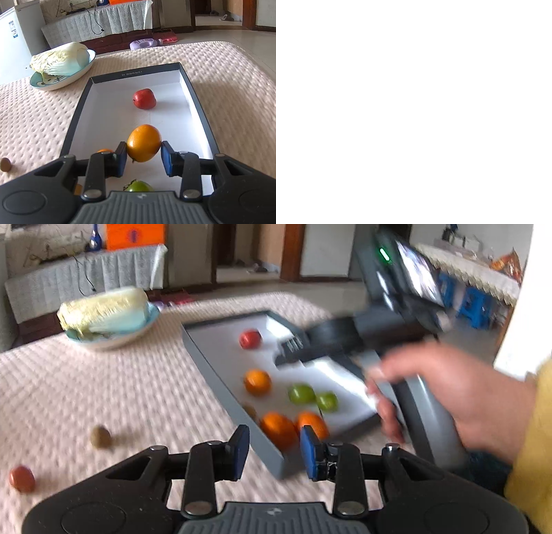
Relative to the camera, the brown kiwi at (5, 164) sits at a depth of 21.2 cm.
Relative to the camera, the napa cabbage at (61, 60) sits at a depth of 36.9 cm.
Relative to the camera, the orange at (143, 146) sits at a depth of 13.2 cm.
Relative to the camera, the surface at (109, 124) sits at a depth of 26.0 cm.
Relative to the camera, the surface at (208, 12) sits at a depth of 268.3 cm.
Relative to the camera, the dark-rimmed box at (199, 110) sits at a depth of 20.4 cm.
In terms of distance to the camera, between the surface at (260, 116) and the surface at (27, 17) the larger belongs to the surface at (27, 17).
